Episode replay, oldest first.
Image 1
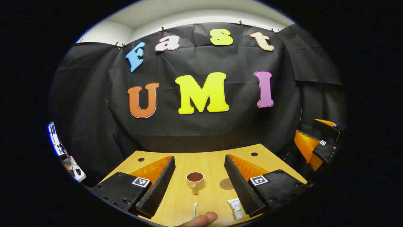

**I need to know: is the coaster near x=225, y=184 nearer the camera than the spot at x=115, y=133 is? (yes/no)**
Yes

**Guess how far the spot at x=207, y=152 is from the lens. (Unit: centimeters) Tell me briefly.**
The depth of the spot at x=207, y=152 is 68.0 centimetres.

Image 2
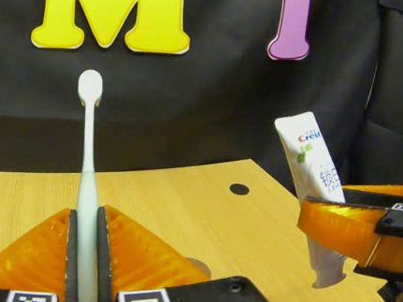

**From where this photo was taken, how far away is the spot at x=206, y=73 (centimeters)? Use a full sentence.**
The range from the camera to the spot at x=206, y=73 is 65.9 centimetres.

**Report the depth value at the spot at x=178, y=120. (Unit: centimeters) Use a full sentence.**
As far as I can tell, the spot at x=178, y=120 is 69.3 centimetres from the camera.

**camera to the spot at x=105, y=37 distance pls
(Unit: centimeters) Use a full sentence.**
The estimated depth of the spot at x=105, y=37 from the camera is 53.0 centimetres.

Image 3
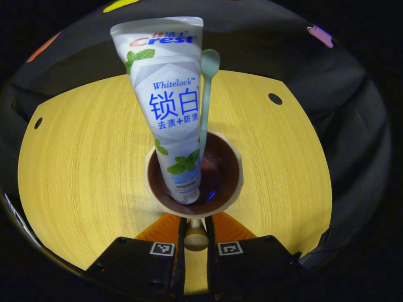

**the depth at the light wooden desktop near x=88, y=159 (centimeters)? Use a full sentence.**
The image puts the light wooden desktop near x=88, y=159 at a depth of 20.7 centimetres.

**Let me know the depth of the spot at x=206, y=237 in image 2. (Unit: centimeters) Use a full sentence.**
Seen from the camera, the spot at x=206, y=237 in image 2 lies at a depth of 56.5 centimetres.

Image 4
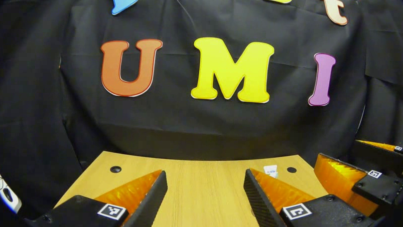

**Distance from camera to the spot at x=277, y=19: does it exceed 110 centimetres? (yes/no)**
No

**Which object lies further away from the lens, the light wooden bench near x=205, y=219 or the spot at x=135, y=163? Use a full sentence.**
When the light wooden bench near x=205, y=219 and the spot at x=135, y=163 are compared by camera distance, the farther is the spot at x=135, y=163.

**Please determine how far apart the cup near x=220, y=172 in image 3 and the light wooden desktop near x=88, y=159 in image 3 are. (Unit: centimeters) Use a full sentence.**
The 3D distance between the cup near x=220, y=172 in image 3 and the light wooden desktop near x=88, y=159 in image 3 comes to 26.4 centimetres.

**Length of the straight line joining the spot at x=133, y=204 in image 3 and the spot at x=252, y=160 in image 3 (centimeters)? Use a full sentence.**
The actual distance between the spot at x=133, y=204 in image 3 and the spot at x=252, y=160 in image 3 is close to 24.6 centimetres.

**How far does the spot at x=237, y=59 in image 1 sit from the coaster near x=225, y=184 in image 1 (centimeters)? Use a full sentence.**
The coaster near x=225, y=184 in image 1 and the spot at x=237, y=59 in image 1 are 86.6 centimetres apart.

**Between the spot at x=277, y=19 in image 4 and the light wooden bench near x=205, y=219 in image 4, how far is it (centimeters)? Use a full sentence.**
Taking depth into account, the light wooden bench near x=205, y=219 in image 4 and the spot at x=277, y=19 in image 4 are 93.6 centimetres apart.

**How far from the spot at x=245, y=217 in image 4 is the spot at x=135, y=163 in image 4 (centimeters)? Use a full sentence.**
The direct distance between the spot at x=135, y=163 in image 4 and the spot at x=245, y=217 in image 4 works out to 53.1 centimetres.

